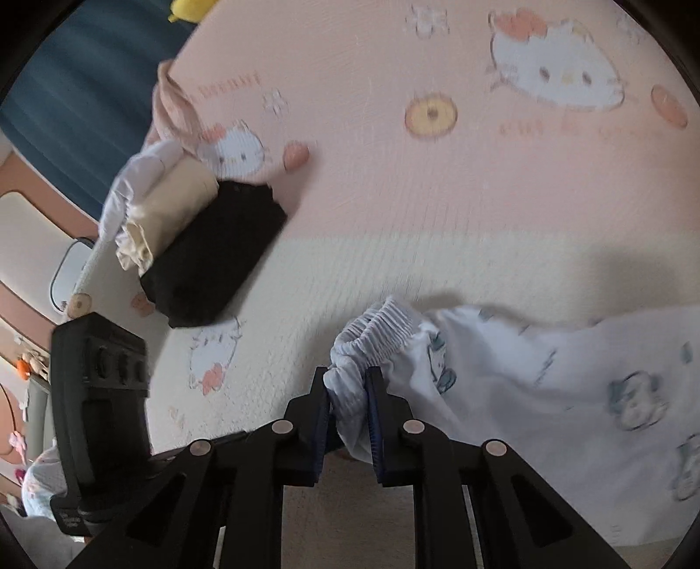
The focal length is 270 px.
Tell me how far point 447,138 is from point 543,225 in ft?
0.470

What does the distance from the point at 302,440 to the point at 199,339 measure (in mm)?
375

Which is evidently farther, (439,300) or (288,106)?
(288,106)

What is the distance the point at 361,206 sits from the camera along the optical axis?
0.302m

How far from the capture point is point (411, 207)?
264mm

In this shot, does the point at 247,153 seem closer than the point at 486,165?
No

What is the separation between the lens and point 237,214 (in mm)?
330

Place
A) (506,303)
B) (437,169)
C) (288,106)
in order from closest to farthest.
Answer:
(506,303) → (437,169) → (288,106)

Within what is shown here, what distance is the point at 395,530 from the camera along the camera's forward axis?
125 mm

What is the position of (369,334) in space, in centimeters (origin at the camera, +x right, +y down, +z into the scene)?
(0.9, 1.5, 13.1)

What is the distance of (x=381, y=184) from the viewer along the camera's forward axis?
0.956 feet

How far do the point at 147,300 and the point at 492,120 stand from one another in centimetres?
63.5

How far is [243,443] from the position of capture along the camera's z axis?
0.071m

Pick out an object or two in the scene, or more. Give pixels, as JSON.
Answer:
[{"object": "yellow toy", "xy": [188, 6]}]

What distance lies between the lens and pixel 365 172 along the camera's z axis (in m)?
0.305

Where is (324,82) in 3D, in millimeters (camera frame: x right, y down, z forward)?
(-37, -319, 293)

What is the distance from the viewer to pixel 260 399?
0.260 metres

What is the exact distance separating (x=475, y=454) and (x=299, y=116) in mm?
465
